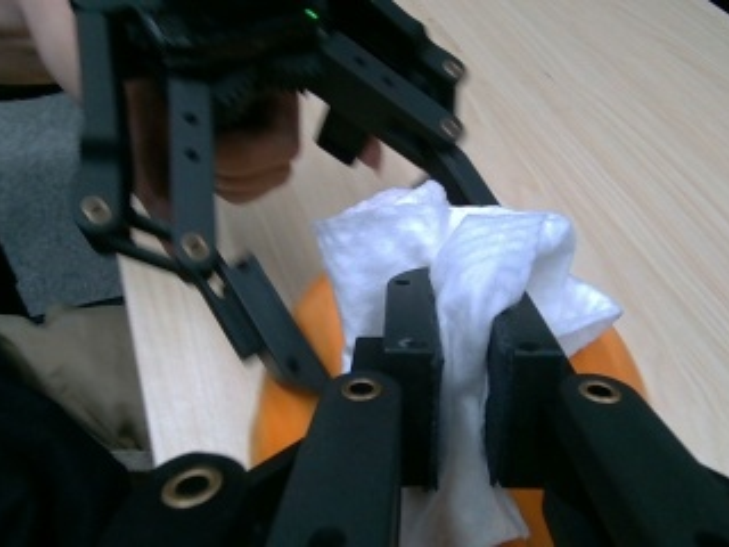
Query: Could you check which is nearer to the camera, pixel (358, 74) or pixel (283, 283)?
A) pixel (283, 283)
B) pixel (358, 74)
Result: B)
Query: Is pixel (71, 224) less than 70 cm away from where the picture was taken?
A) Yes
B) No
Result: B)
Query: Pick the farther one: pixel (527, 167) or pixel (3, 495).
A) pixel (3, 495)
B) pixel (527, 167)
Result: B)
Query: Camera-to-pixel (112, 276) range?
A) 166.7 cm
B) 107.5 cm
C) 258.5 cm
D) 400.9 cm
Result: B)
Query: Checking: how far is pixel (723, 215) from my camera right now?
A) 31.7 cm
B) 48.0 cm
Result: A)
